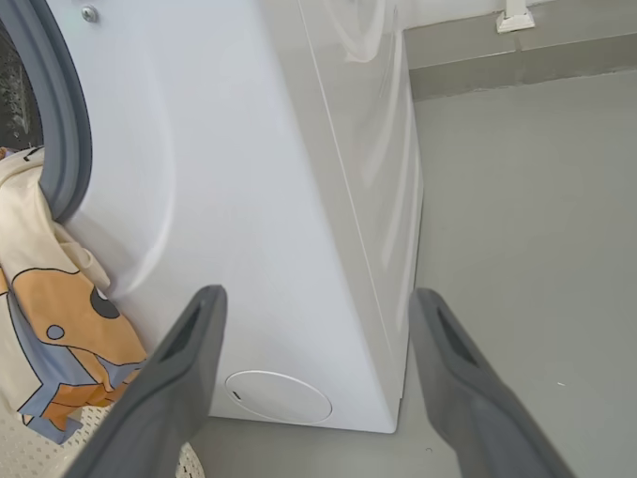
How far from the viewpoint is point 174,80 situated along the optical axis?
22.3cm

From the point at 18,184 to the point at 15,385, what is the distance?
6.38 inches

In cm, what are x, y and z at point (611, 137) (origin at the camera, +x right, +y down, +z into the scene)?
(44.1, -15.2, 69.1)

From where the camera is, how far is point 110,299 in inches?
14.73

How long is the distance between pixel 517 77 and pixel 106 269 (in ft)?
2.565

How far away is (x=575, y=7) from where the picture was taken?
0.890 metres

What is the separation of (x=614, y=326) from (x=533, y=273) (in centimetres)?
10.1

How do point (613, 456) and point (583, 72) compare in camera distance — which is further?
point (583, 72)

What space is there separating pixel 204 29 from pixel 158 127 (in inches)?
2.92

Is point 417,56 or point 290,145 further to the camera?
point 417,56

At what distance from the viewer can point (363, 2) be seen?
13.72 inches

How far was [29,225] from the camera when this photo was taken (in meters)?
0.329

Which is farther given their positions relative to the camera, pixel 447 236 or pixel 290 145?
pixel 447 236

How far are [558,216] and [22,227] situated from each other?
0.601 meters

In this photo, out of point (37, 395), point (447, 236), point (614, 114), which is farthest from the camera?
point (614, 114)

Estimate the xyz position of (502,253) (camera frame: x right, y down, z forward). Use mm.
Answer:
(234, 18, 590)

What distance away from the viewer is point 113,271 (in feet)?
1.208

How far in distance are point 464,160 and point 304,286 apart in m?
0.526

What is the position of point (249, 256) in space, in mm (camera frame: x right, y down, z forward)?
(-45, 12, 301)

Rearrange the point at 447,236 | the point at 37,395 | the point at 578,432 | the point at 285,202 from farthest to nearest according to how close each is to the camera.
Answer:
the point at 447,236 > the point at 578,432 > the point at 37,395 > the point at 285,202

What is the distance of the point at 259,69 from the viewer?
209mm

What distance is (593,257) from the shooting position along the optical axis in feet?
1.797

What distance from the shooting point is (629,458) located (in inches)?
15.40
